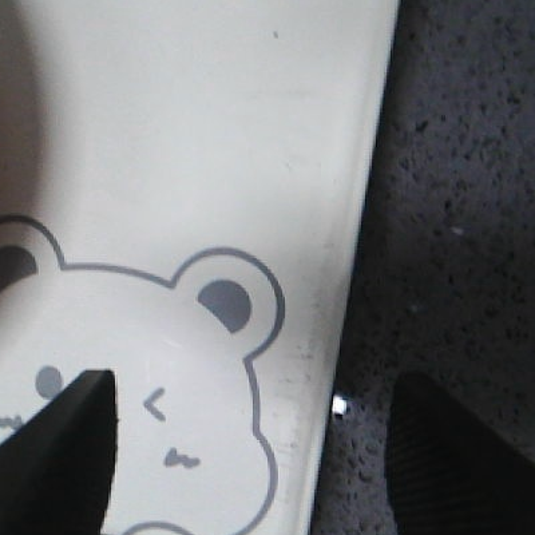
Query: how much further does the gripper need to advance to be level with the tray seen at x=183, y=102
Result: about 0.100 m
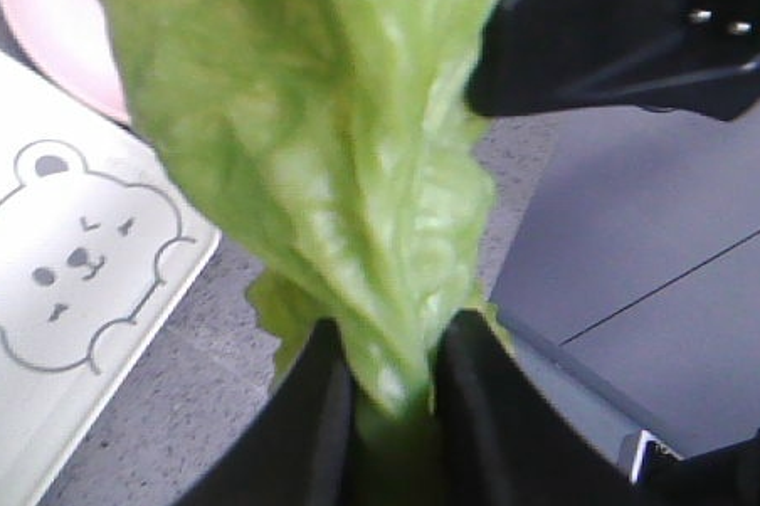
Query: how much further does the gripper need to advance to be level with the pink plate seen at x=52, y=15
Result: about 0.372 m
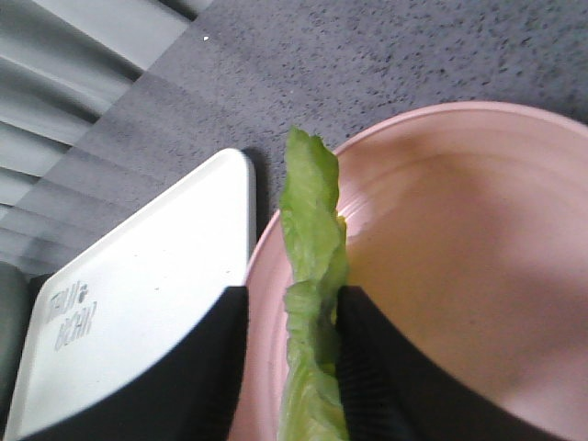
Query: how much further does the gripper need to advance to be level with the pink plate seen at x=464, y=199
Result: about 0.073 m
